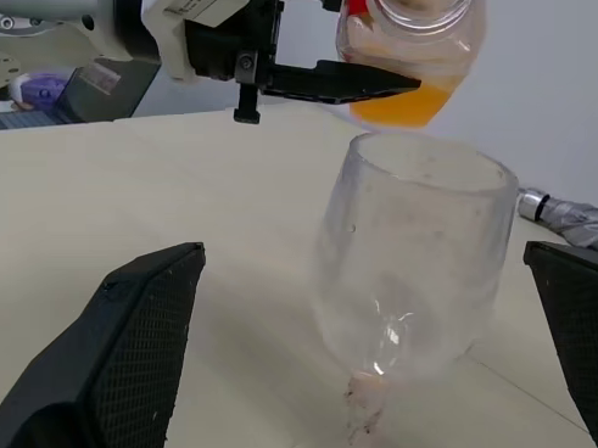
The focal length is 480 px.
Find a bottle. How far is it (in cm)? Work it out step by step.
Position in the image: (413, 10)
Opposite edges: (340, 17), (485, 30)
Apparent span = sqrt((485 - 340)**2 + (30 - 17)**2) = 146 px
Physical span ~ 6.3 cm
Distance = focal length * physical span / apparent span = 480 * 6.3 / 146 = 20.7 cm
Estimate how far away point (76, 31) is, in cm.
22.3
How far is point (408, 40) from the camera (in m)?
0.202
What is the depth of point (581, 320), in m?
0.081
